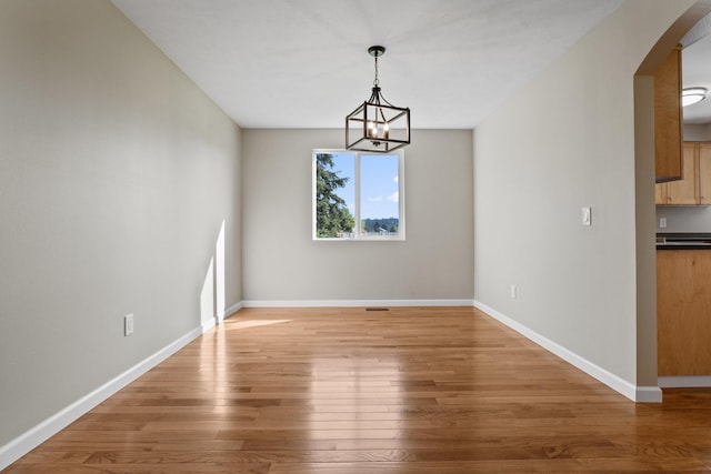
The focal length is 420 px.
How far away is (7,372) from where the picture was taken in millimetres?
1792

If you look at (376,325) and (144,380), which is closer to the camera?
(144,380)

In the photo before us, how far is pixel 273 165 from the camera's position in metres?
5.76

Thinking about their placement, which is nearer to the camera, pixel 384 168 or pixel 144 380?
pixel 144 380

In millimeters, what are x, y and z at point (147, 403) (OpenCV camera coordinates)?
(-1213, 971, 2463)

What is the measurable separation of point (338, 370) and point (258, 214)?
320cm

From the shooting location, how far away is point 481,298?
5512mm

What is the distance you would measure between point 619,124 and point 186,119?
11.2 ft

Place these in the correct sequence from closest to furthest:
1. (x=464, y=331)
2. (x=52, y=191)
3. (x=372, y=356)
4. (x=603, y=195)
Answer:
1. (x=52, y=191)
2. (x=603, y=195)
3. (x=372, y=356)
4. (x=464, y=331)

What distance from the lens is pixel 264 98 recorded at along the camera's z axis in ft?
14.6

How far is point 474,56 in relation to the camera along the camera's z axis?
342 centimetres

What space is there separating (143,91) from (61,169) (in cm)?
113

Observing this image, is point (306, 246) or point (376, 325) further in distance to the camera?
point (306, 246)

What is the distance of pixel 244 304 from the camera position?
5738 millimetres

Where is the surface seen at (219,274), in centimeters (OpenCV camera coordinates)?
(-154, 43, 477)

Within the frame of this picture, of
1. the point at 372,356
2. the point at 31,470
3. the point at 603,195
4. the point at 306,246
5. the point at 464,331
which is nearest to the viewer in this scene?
the point at 31,470

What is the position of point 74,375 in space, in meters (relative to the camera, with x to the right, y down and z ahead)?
(-1.49, 0.74, 2.24)

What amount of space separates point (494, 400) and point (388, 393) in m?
0.63

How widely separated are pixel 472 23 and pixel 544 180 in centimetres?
148

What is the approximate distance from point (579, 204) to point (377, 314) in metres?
2.81

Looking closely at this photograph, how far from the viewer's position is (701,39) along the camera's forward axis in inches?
116

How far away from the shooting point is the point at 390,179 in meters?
5.92

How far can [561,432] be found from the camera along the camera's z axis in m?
2.08
